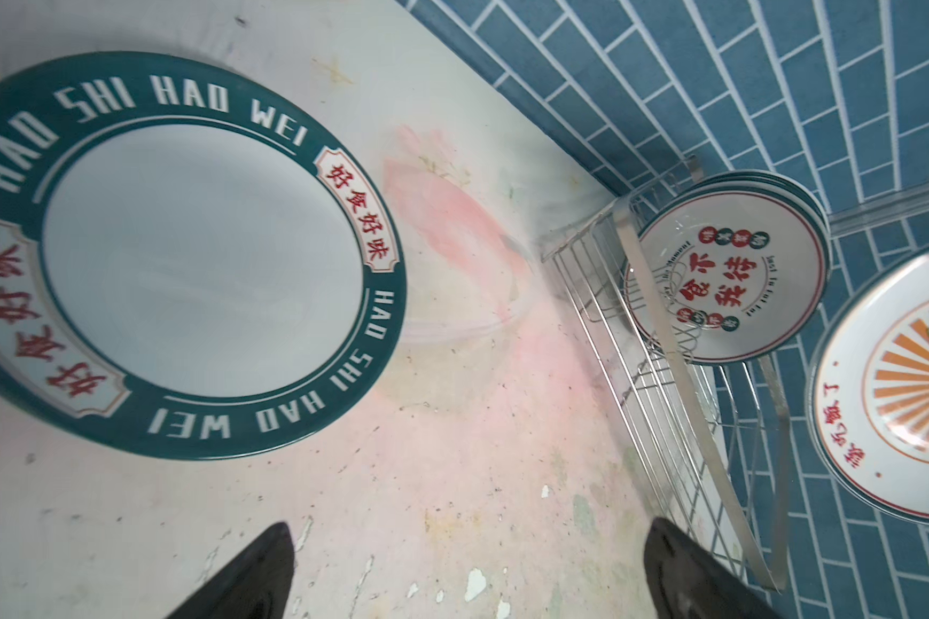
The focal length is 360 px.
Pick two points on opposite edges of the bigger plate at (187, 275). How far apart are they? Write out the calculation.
Real size ≈ 17.9 cm
Opposite edges: (186, 60), (186, 458)
Size in the image = 458 − 60 = 398 px
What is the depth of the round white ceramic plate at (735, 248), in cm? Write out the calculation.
Real size ≈ 18.2 cm
Opposite edges: (708, 190), (778, 345)
Size in the image = √((778 − 708)² + (345 − 190)²) = 170 px
Distance = focal length × real size / size in the image = 360 × 18.2 / 170 = 38.5 cm
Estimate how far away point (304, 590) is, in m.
0.195
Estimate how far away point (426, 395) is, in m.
0.269
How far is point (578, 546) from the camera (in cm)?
34.6
